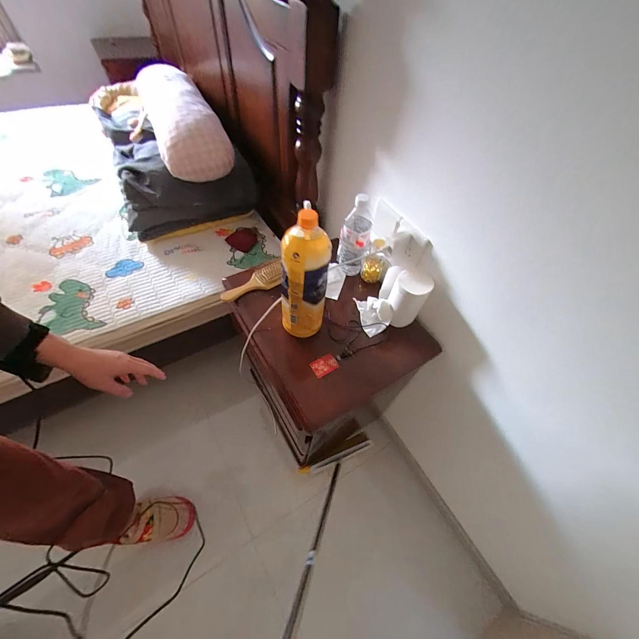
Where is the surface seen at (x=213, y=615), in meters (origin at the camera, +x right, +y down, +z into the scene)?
(-0.312, 0.874, 0.838)

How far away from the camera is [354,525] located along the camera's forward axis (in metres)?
1.100

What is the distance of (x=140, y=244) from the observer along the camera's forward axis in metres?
1.022

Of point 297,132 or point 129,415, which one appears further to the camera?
point 129,415

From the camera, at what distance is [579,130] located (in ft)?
1.683

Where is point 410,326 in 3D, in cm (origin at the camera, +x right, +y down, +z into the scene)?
(22.5, 1.8, 70.4)

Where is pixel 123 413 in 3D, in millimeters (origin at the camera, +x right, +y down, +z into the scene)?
(-823, 396, 1190)

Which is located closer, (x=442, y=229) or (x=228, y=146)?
(x=442, y=229)

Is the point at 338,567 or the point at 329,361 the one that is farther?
the point at 338,567

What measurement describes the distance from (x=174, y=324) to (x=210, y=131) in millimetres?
581

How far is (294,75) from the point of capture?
2.314ft

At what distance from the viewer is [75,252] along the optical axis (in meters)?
0.999

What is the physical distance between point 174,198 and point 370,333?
33.37 inches

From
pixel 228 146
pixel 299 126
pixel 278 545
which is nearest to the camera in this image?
pixel 299 126

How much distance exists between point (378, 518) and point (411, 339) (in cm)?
82.8

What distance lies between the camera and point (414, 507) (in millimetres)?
1064

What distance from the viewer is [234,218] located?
1123mm

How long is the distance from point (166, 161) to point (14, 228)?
0.724 m

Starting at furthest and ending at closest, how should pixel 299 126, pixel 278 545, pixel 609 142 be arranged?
1. pixel 278 545
2. pixel 299 126
3. pixel 609 142

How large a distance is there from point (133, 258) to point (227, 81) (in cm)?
66.8

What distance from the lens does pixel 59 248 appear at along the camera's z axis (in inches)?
39.36

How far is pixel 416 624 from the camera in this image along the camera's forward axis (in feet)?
2.962

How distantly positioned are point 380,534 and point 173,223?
55.81 inches
